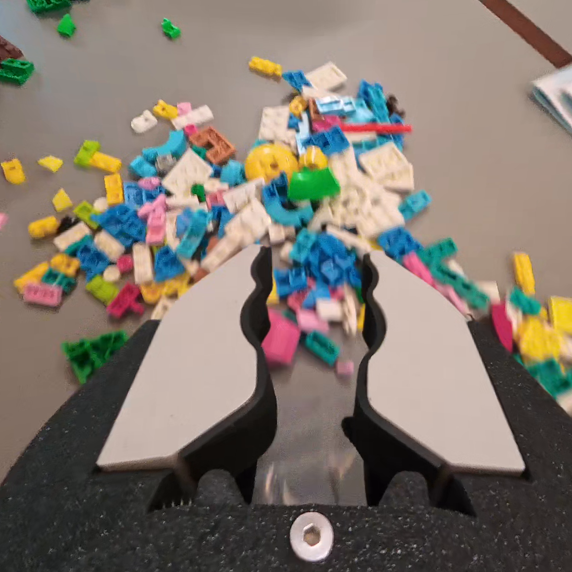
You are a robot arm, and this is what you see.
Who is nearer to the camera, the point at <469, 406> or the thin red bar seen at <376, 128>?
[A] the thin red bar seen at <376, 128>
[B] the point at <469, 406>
B
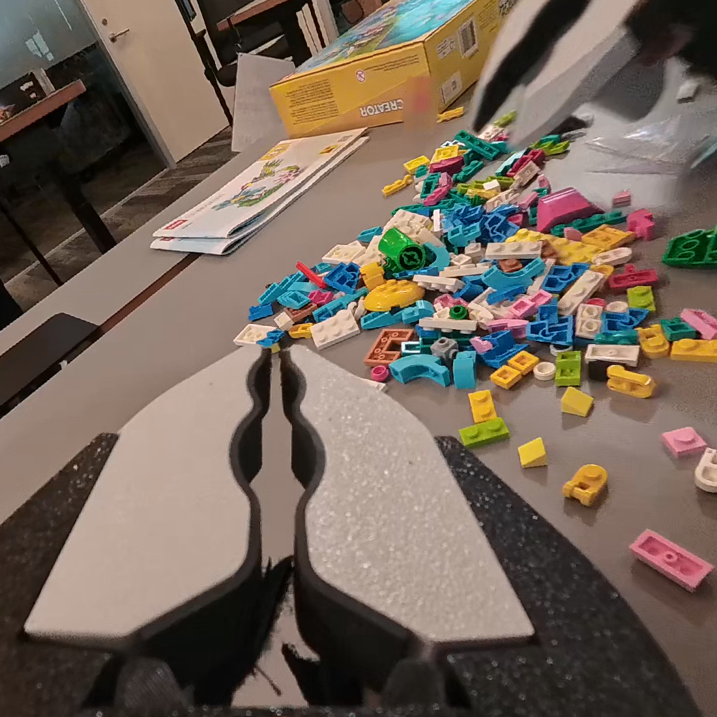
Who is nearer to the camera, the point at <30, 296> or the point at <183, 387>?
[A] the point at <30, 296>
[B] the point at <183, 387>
B
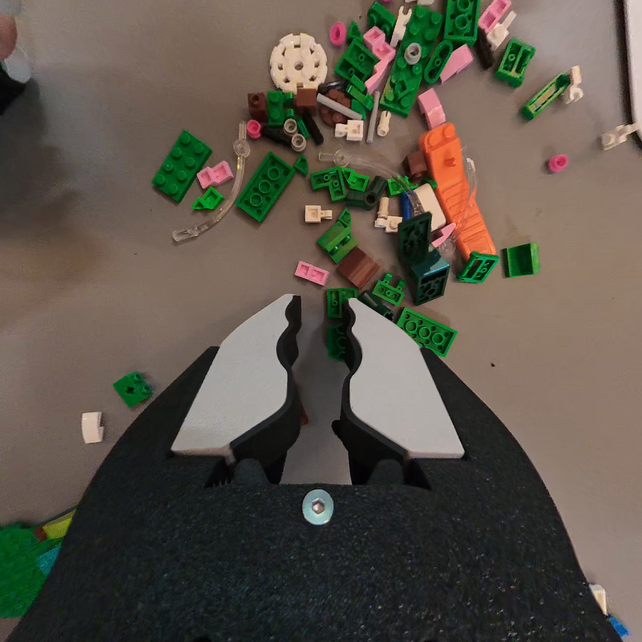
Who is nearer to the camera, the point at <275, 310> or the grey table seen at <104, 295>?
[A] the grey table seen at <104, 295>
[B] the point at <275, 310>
B
